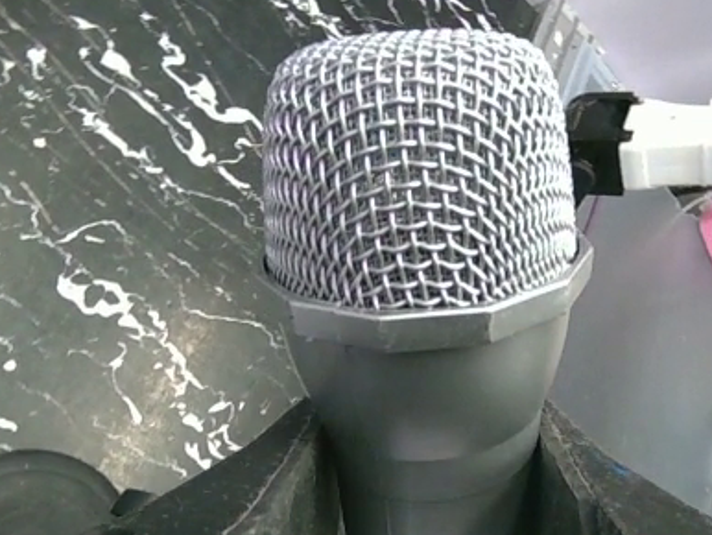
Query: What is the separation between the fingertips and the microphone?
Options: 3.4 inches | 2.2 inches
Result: 2.2 inches
